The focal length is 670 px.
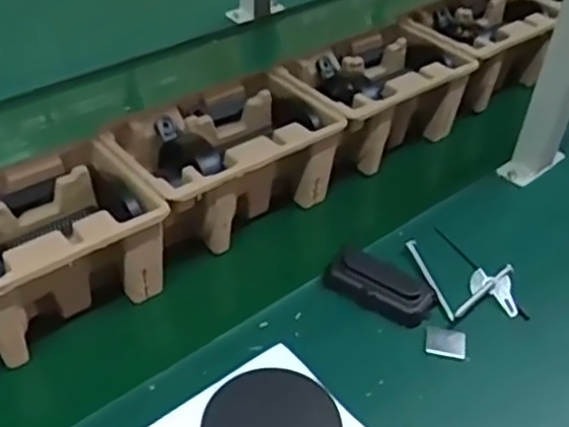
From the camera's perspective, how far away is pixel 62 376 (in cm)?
62.2

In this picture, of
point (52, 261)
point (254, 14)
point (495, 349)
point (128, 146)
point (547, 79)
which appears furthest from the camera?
point (254, 14)

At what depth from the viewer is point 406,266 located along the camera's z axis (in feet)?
2.307

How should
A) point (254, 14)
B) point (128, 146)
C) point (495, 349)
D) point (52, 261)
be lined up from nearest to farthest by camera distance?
point (52, 261)
point (495, 349)
point (128, 146)
point (254, 14)

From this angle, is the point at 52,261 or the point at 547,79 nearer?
the point at 52,261

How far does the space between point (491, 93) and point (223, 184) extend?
1.618 feet

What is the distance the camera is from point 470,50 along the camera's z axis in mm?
865

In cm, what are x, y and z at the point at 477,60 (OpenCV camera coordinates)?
(24.4, -19.4, 85.0)

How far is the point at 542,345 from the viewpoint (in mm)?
615

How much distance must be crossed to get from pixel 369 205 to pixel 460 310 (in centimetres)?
23.6

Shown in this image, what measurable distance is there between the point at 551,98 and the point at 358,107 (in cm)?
23.8

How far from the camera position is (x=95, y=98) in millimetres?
2028

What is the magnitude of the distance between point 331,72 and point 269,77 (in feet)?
0.259

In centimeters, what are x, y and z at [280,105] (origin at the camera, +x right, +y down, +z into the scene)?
(-0.4, -12.3, 77.4)

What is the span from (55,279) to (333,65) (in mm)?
433

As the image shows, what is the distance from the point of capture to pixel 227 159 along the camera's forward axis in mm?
663

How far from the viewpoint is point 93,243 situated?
555 millimetres

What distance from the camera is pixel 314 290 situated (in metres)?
0.660

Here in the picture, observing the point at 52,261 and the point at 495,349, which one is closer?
the point at 52,261

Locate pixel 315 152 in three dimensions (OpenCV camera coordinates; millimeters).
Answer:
(35, -66, 731)

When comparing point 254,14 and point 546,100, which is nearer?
point 546,100

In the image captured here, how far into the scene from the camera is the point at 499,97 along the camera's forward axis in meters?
0.976

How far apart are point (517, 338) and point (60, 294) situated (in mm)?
430
